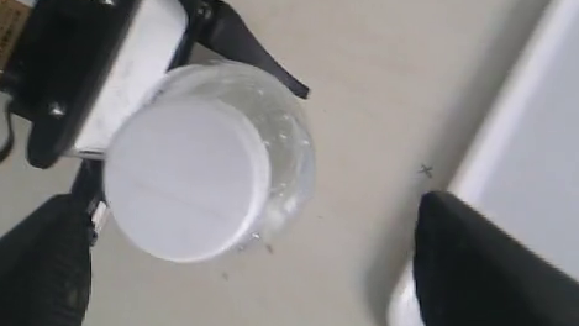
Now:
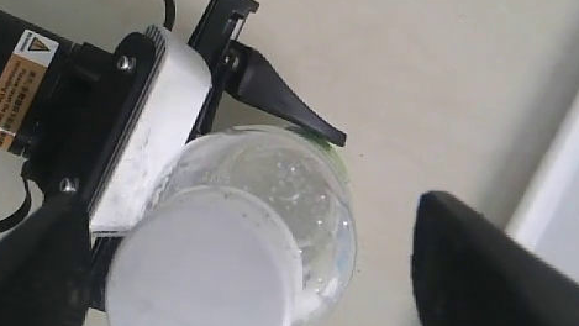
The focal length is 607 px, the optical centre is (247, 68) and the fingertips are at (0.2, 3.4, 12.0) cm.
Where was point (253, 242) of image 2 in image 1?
[228, 132]
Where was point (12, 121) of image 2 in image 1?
out of view
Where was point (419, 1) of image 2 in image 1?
out of view
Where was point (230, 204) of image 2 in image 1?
[209, 104]
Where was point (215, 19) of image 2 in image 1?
out of view
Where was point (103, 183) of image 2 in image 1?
[88, 105]
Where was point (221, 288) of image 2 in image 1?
[201, 169]
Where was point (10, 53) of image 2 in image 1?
out of view
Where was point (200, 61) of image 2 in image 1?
[176, 3]
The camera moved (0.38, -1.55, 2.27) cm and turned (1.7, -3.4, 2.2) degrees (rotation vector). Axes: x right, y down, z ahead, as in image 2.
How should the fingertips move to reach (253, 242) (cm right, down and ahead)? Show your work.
In image 1: (228, 132)
Lens distortion: small
With the camera's turn undone = (228, 132) rotated by (-1.7, 3.4, -2.2) degrees = (267, 150)
Parallax in y = 150 − 242 = -92 px
Pixels from centre = 150 − 68 = 82 px
Depth = (focal length × move down − pixels from centre × move ahead) ÷ parallax = (607 × (-1.55) − 82 × 2.27) ÷ (-92) = (-940.85 − 186.14) ÷ (-92) = -1126.99 ÷ (-92) = 12.2 cm
Right of the camera = (x − centre x) × depth ÷ focal length = (253 − 247) × 12.2 ÷ 607 = 0.1 cm
Down from the camera = (y − centre y) × depth ÷ focal length = (242 − 68) × 12.2 ÷ 607 = 3.5 cm
From the fingertips = (right, down, depth) − fingertips = (0.1, 3.5, 12.2) − (0.2, 3.4, 12.0) = (-0.1, 0.1, 0.2) cm
Would the fingertips close on that exact spot? yes
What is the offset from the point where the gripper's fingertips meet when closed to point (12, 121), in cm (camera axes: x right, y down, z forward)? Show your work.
In image 1: out of view, so can't triangulate
Estimated depth ≈ 26.0 cm
Right of the camera = (x − centre x) × depth ÷ focal length = (12 − 247) × 26.0 ÷ 607 = -10.1 cm
Down from the camera = (y − centre y) × depth ÷ focal length = (121 − 68) × 26.0 ÷ 607 = 2.3 cm
From the fingertips = (right, down, depth) − fingertips = (-10.1, 2.3, 26.0) − (0.2, 3.4, 12.0) = (-10.3, -1.1, 14.0) cm
Would the fingertips close on that exact spot? no
